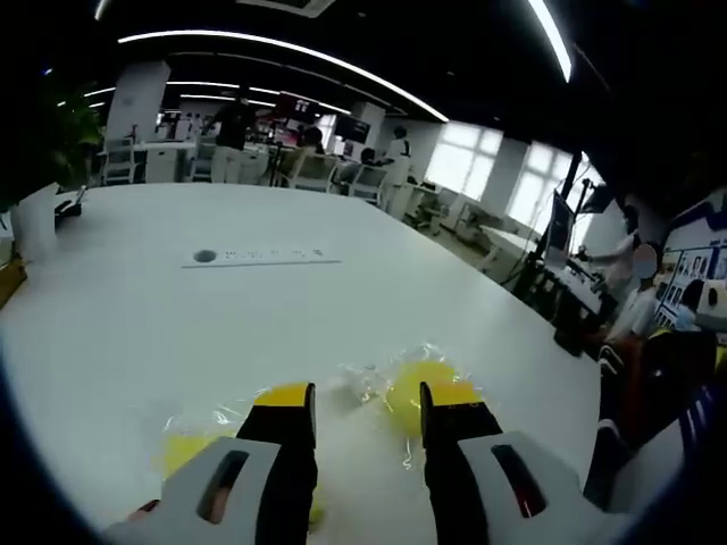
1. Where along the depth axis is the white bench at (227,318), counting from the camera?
0.24 m
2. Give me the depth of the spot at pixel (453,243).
4.17 m
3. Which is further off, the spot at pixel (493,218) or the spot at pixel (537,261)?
the spot at pixel (493,218)
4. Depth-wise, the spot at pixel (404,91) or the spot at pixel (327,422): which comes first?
the spot at pixel (327,422)
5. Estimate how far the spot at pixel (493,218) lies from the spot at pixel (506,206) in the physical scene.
0.38 m
